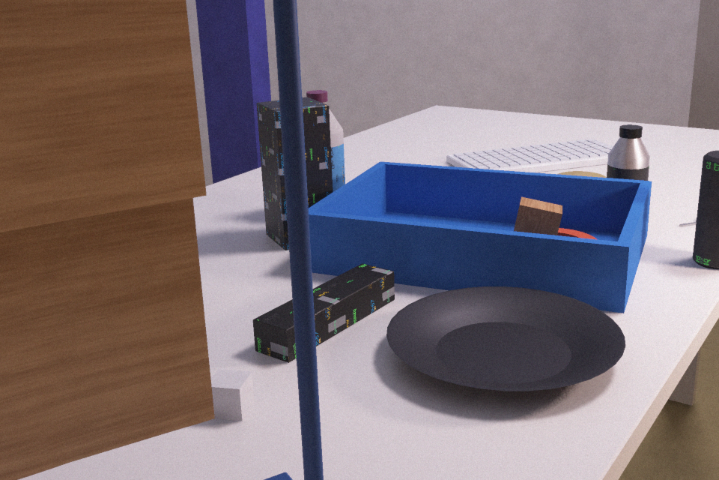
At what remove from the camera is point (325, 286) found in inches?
35.26

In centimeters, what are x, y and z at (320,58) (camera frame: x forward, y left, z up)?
(371.9, 17.4, 80.1)

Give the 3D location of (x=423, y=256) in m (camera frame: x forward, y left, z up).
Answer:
(0.964, -0.073, -0.019)

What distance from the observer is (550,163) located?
4.686 feet

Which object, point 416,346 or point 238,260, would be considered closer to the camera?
point 416,346

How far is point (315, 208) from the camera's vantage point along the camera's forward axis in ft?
3.38

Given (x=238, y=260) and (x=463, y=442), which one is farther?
(x=238, y=260)

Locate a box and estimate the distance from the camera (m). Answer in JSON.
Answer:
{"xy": [329, 310], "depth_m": 0.849}

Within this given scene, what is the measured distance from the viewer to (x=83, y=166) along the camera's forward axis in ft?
1.31

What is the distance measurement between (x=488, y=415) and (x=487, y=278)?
0.26 m

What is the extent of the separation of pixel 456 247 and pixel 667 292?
241 millimetres

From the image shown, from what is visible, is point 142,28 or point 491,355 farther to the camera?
point 491,355

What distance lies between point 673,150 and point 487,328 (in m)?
0.85

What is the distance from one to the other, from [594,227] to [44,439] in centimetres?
83.9

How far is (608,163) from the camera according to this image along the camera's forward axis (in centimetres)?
116.5

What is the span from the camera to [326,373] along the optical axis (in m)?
0.79

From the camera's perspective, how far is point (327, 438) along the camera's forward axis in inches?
27.03

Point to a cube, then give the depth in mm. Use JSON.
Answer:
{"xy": [538, 217], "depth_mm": 980}

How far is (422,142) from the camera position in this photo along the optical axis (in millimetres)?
1664
